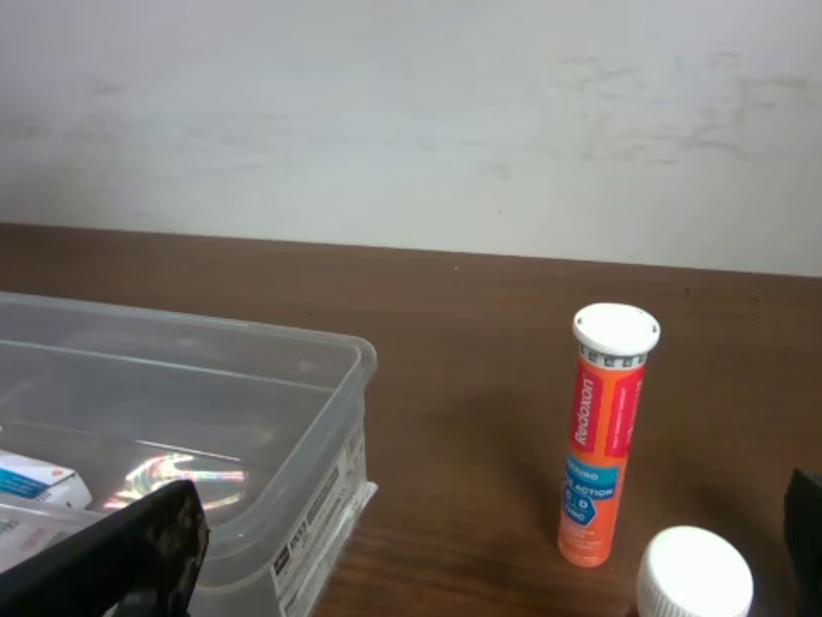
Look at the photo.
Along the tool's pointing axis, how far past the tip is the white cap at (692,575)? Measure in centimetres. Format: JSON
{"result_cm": 3.6}

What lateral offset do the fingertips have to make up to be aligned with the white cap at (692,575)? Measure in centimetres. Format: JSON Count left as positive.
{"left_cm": -6.0}

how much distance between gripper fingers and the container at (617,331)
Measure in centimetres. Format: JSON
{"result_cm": 14.0}

